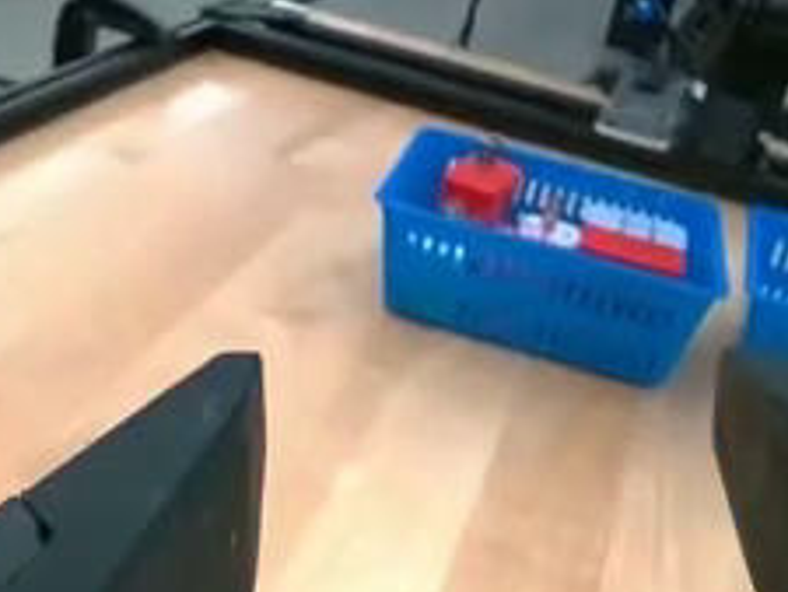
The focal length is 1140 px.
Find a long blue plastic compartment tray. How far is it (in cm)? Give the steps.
Pixel: (485, 281)
Edge pixels: (381, 210), (712, 302)
Apparent span = √((712 − 381)² + (302 − 210)²) = 344 px
Physical span ≈ 14.1 cm
Distance = focal length × physical span / apparent span = 1140 × 14.1 / 344 = 46.7 cm
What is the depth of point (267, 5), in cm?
87.2
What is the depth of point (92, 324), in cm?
45.3
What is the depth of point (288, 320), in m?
0.487
